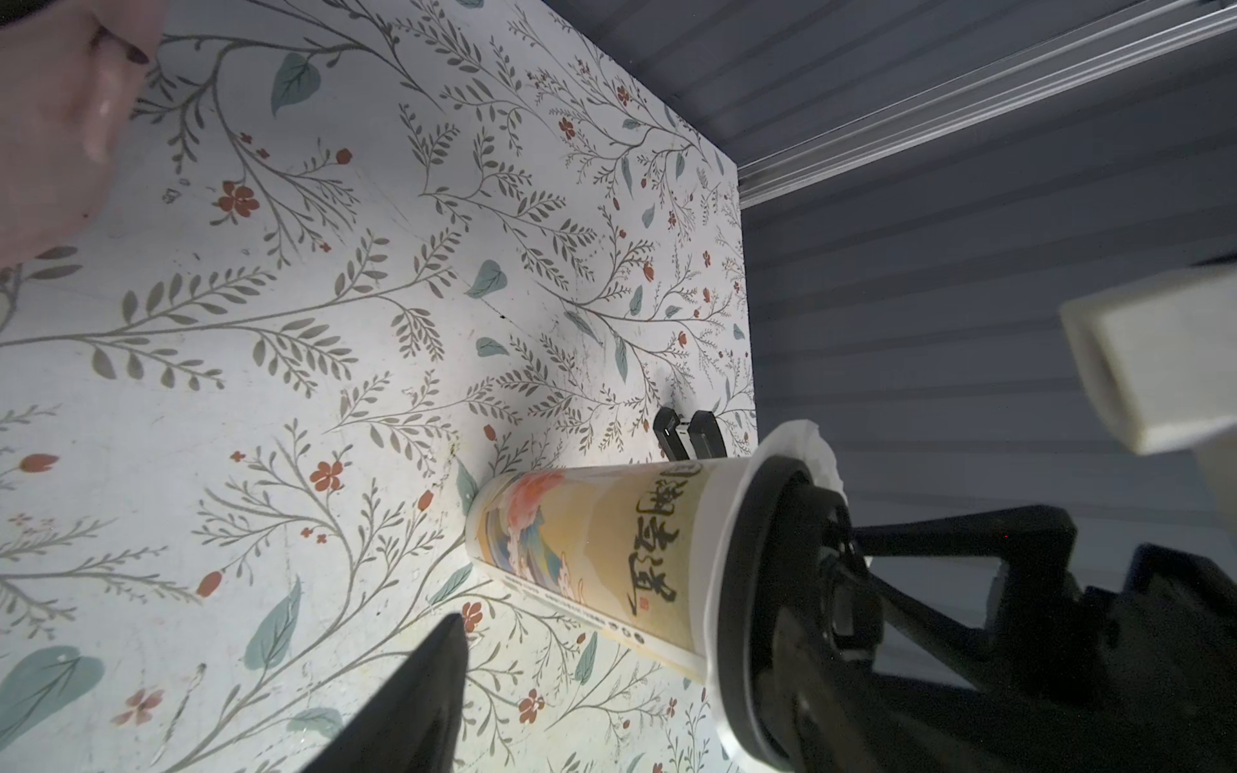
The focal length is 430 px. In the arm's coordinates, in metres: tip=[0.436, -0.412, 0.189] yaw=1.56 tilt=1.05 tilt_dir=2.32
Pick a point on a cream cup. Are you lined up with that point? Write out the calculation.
Cream cup: at (588, 555)
Spot straight below the gripper: (335, 549)
Gap right in the picture ≈ 0.053 m
Gap up in the picture ≈ 0.002 m
Picture right, in the arm's axes = (cos(yaw), sin(yaw)) = (cos(1.56), sin(1.56)) = (0.011, 1.000)
Picture up, in the arm's axes = (-sin(yaw), cos(yaw)) = (-1.000, 0.011)
Move = gap right · picture right + gap up · picture up = 0.053 · (0.011, 1.000) + 0.002 · (-1.000, 0.011) = (-0.001, 0.053) m
Target = tip + move = (0.436, -0.412) + (-0.001, 0.053) = (0.435, -0.359) m
Length of the move = √((-0.001)² + 0.053²) = 0.053 m
Lined up (within 0.02 m)? 0.053 ≥ 0.02, so no
